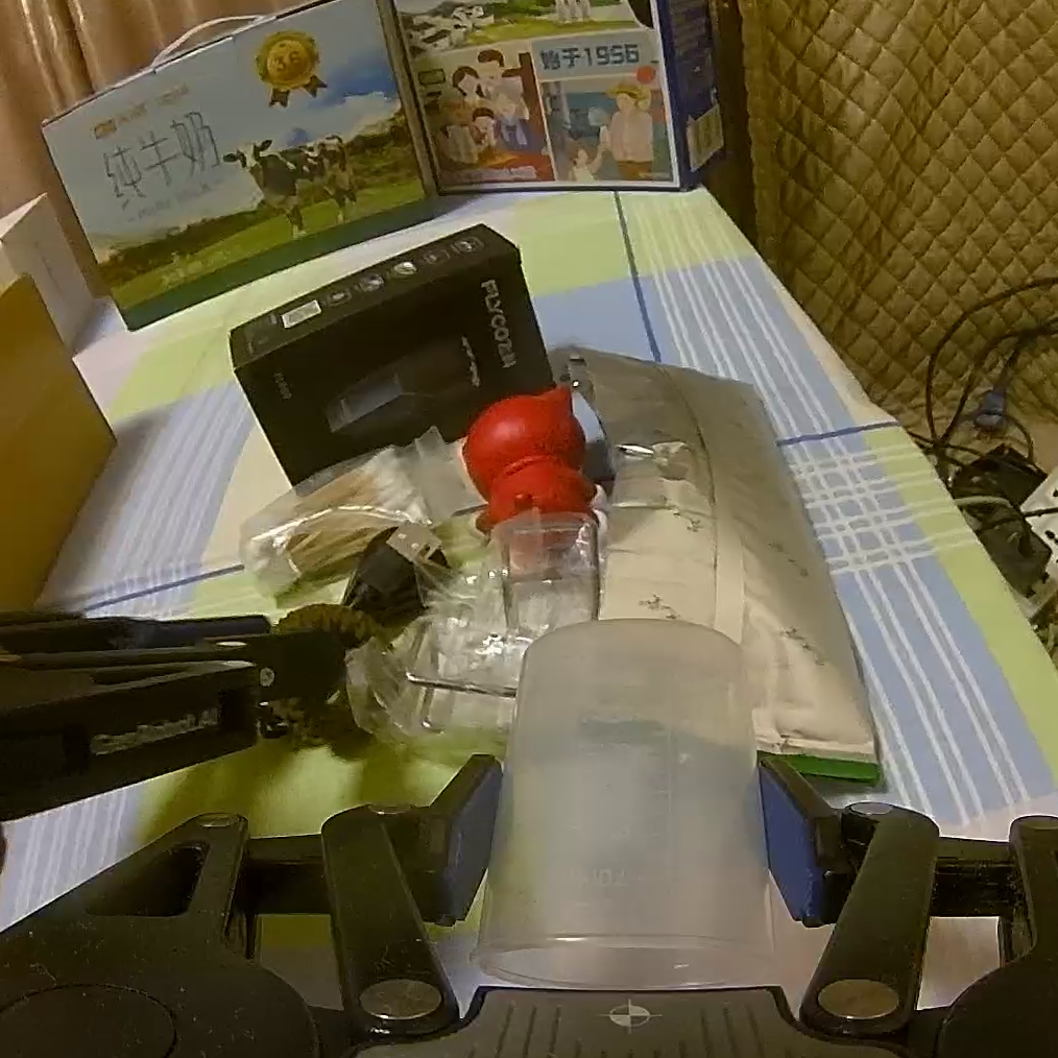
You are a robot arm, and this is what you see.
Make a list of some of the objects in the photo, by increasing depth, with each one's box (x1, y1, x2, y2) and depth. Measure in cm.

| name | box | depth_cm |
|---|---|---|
| clear plastic bag | [350, 513, 600, 739] | 21.4 |
| red figurine | [463, 386, 596, 532] | 27.7 |
| clear plastic bag | [240, 430, 478, 598] | 28.4 |
| black box | [230, 225, 553, 484] | 30.0 |

